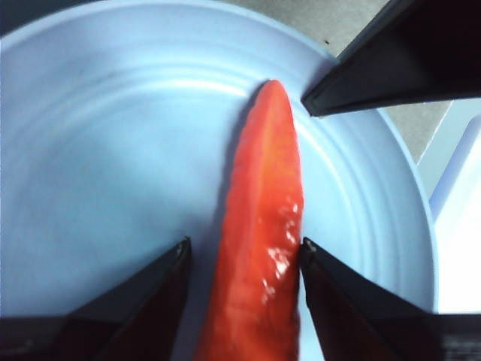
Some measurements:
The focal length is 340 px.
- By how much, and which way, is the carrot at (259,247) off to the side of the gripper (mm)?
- Right: 4 millimetres.
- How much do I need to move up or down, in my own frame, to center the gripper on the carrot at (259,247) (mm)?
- Up: 8 millimetres.
